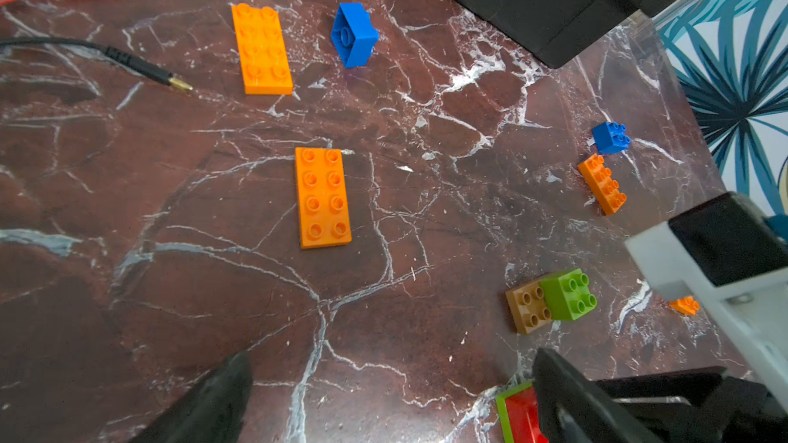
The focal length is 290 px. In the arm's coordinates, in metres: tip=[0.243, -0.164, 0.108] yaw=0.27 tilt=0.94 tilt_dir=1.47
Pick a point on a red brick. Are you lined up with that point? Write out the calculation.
Red brick: at (522, 422)
Going straight down, the gripper lands at: (318, 344)
Offset right in the image ≈ 0.134 m
Offset up in the image ≈ -0.047 m
Image right, in the arm's axes = (cos(yaw), sin(yaw)) = (cos(0.27), sin(0.27)) = (0.964, 0.267)
Image up, in the arm's axes = (-sin(yaw), cos(yaw)) = (-0.267, 0.964)
Move = offset right * image right + offset up * image up = 0.134 * (0.964, 0.267) + (-0.047) * (-0.267, 0.964) = (0.142, -0.010) m
Target = tip + move = (0.243, -0.164) + (0.142, -0.010) = (0.385, -0.174) m
Length of the move = sqrt(0.142^2 + (-0.010)^2) = 0.142 m
Lined up (within 0.02 m)? 0.142 >= 0.02, so no
